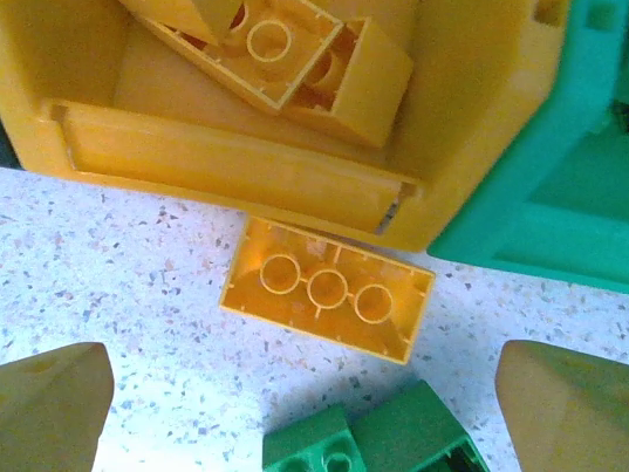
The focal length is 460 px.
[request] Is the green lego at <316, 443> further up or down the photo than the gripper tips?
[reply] In the photo, the green lego at <316, 443> appears further down.
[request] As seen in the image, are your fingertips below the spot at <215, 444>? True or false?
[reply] False.
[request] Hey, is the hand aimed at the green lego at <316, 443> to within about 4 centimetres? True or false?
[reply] false
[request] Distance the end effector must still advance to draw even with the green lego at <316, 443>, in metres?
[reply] That'd be 0.03 metres.
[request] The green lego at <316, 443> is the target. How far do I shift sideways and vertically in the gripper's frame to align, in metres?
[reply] You'd move 0.01 metres right and 0.07 metres down.
